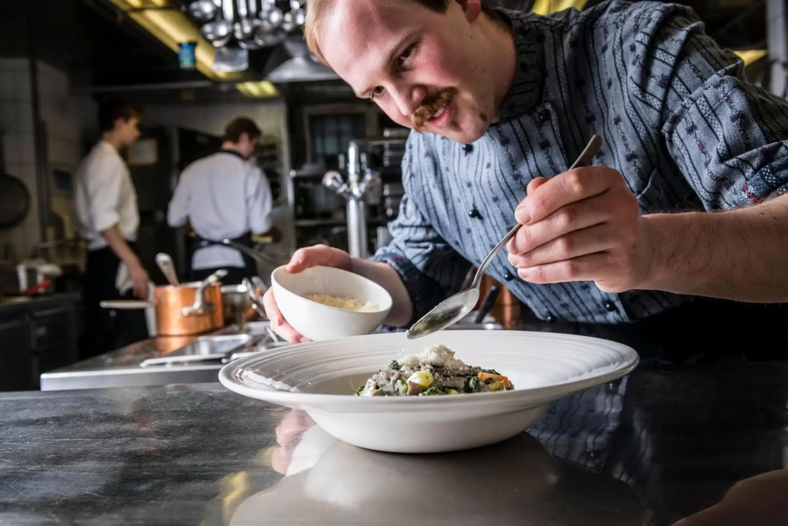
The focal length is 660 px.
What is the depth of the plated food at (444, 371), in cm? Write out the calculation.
Endpoints: (356, 391), (513, 386)
Actual size ≈ 16.6 cm
Size in pixels = √((513 − 356)² + (391 − 386)²) = 157 px
Depth = focal length × actual size / size in pixels = 660 × 16.6 / 157 = 69.8 cm
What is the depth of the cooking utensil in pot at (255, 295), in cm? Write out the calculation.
Endpoints: (249, 278), (266, 318)
Actual size ≈ 15.1 cm
Size in pixels = √((266 − 249)² + (318 − 278)²) = 43 px
Depth = focal length × actual size / size in pixels = 660 × 15.1 / 43 = 231.8 cm
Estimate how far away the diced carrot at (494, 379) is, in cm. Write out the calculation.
Endpoints: (478, 378), (511, 384)
Actual size ≈ 3.6 cm
Size in pixels = √((511 − 478)² + (384 − 378)²) = 34 px
Depth = focal length × actual size / size in pixels = 660 × 3.6 / 34 = 69.9 cm
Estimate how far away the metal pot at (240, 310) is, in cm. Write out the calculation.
Endpoints: (236, 284), (242, 331)
Actual size ≈ 18.4 cm
Size in pixels = √((242 − 236)² + (331 − 284)²) = 47 px
Depth = focal length × actual size / size in pixels = 660 × 18.4 / 47 = 258.4 cm
